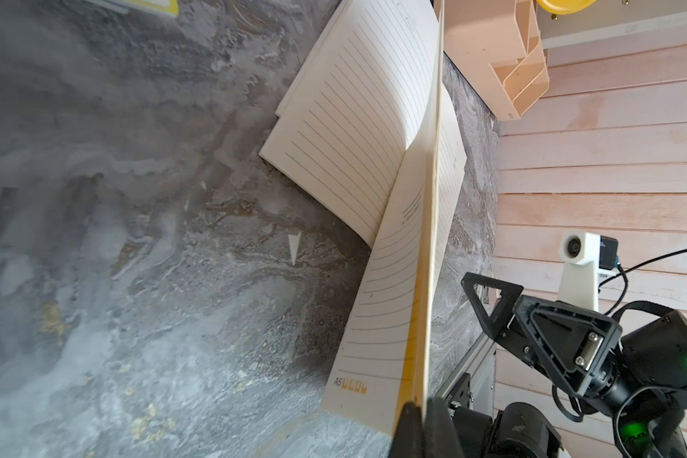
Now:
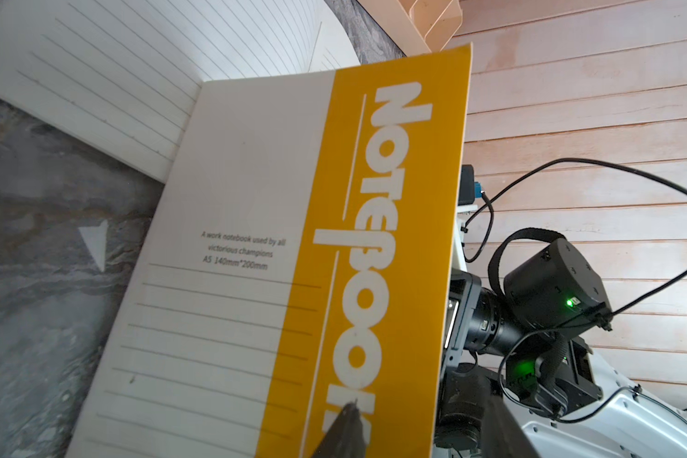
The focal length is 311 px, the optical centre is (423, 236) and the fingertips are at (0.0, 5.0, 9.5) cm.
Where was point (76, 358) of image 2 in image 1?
[273, 320]
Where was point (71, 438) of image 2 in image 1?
[264, 373]
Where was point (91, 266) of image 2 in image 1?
[289, 260]
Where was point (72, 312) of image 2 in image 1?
[276, 289]
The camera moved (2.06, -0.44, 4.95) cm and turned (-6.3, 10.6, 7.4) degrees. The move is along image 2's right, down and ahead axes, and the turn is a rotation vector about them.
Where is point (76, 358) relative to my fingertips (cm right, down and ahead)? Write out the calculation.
In image 1: (273, 320)
Lens distortion: small
Corrected for the turn = (273, 320) rotated by (6.3, -10.6, -7.4) degrees = (212, 315)
Shift in x = 212 − 76 = 136 px
Pixels from centre = 212 − 423 = -211 px
Depth = (focal length × move right − pixels from centre × move ahead) ÷ shift = (311 × 2.06 − (-211) × 4.95) ÷ 136 = (640.66 − (-1044.45)) ÷ 136 = 1685.11 ÷ 136 = 12.4 cm
Right of the camera ≈ -13.9 cm
Down from the camera ≈ 4.6 cm
From the fingertips = (right, down, depth) − fingertips = (-13.9, 4.6, 12.4) − (0.0, 5.0, 9.5) = (-13.9, -0.4, 2.9) cm
Between the fingers? no
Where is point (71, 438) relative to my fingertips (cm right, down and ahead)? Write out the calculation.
In image 1: (264, 373)
Lens distortion: small
Corrected for the turn = (264, 373) rotated by (6.3, -10.6, -7.4) degrees = (212, 371)
Shift in x = 212 − 71 = 141 px
Pixels from centre = 212 − 423 = -211 px
Depth = (focal length × move right − pixels from centre × move ahead) ÷ shift = (311 × 2.06 − (-211) × 4.95) ÷ 141 = (640.66 − (-1044.45)) ÷ 141 = 1685.11 ÷ 141 = 12.0 cm
Right of the camera ≈ -13.7 cm
Down from the camera ≈ 7.4 cm
From the fingertips = (right, down, depth) − fingertips = (-13.7, 7.4, 12.0) − (0.0, 5.0, 9.5) = (-13.7, 2.4, 2.5) cm
Between the fingers? no
